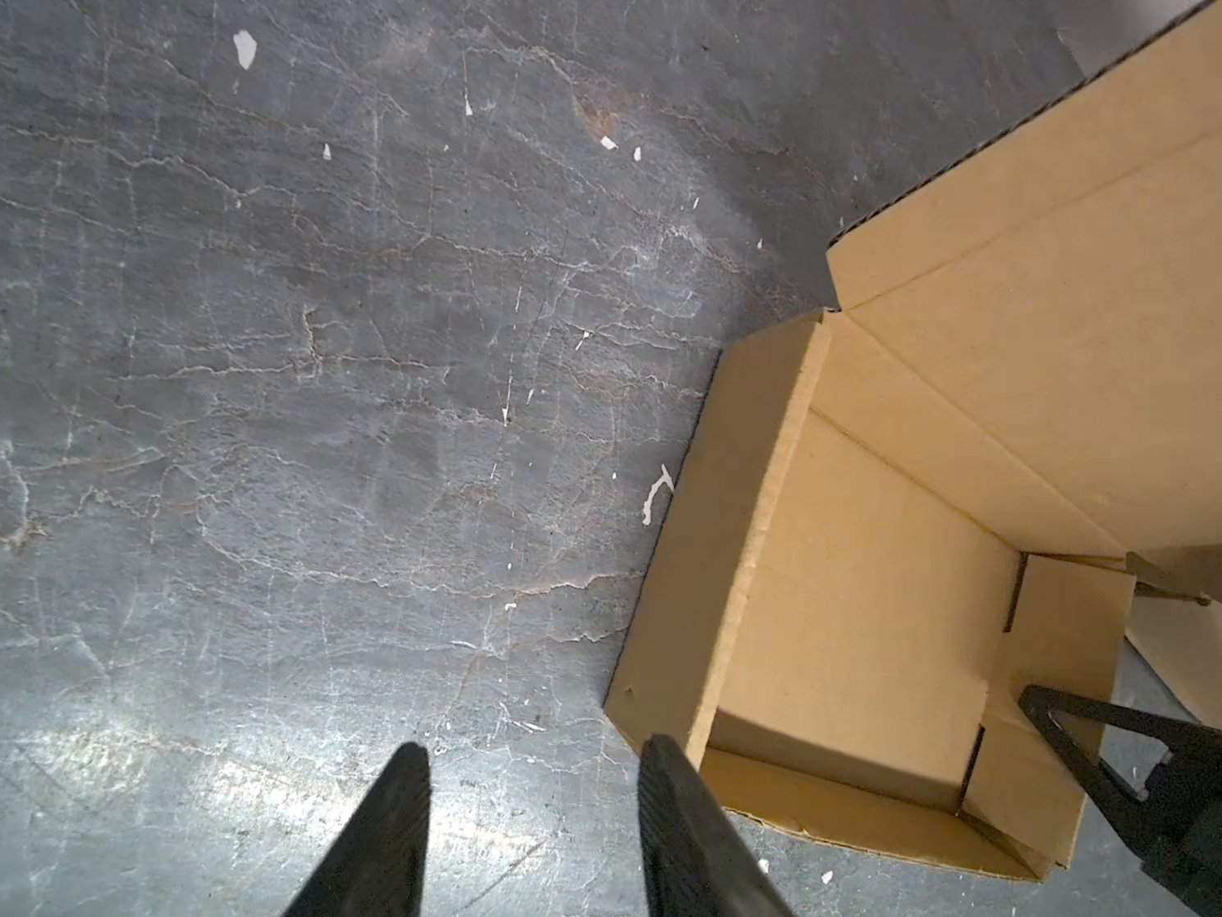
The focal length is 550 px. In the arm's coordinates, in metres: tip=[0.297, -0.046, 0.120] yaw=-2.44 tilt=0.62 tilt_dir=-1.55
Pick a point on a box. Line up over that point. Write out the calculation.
Box: at (1051, 405)
Going straight down, the gripper lands at: (402, 619)
Error right in the image ≈ 0.214 m
Error up in the image ≈ 0.069 m
Image right, in the arm's axes = (cos(yaw), sin(yaw)) = (cos(-2.44), sin(-2.44)) = (-0.764, -0.645)
Image up, in the arm's axes = (-sin(yaw), cos(yaw)) = (0.645, -0.764)
Move = error right · image right + error up · image up = 0.214 · (-0.764, -0.645) + 0.069 · (0.645, -0.764) = (-0.119, -0.191) m
New position = tip + move = (0.297, -0.046) + (-0.119, -0.191) = (0.178, -0.237) m
Length of the move = √((-0.119)² + (-0.191)²) = 0.225 m
Lined up already (within 0.02 m)? 0.225 ≥ 0.02, so no
